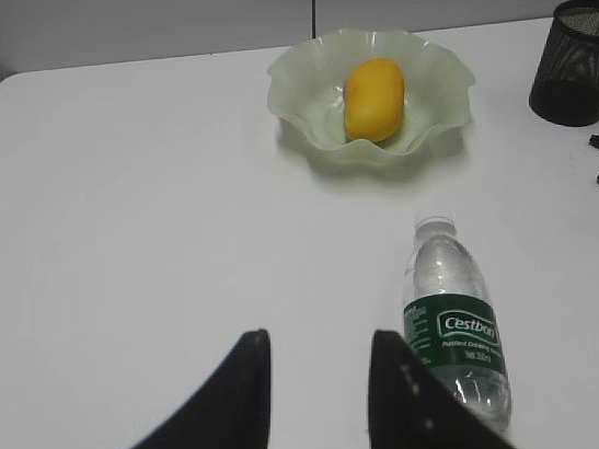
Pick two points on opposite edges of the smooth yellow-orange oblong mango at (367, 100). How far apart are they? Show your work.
Real size: about 5.8 cm
Edge pixels: (345, 100), (403, 100)
Apparent size = 403 - 345 = 58 px
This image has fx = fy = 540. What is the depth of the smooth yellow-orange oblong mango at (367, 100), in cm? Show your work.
Depth = focal length * real size / apparent size = 540 * 5.8 / 58 = 54.0 cm
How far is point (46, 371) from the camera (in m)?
0.394
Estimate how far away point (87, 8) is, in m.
0.633
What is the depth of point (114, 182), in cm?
53.4
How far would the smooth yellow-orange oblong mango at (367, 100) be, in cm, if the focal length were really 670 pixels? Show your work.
Depth = focal length * real size / apparent size = 670 * 5.8 / 58 = 67.0 cm
